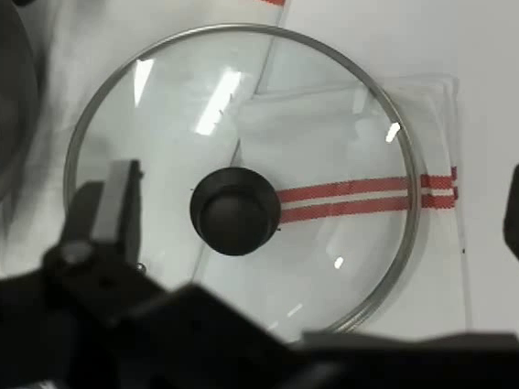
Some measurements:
Input: Tell me if the black knob would slide into a 100mm opening without touching the sides.
[1] Yes
[2] No
Output: 1
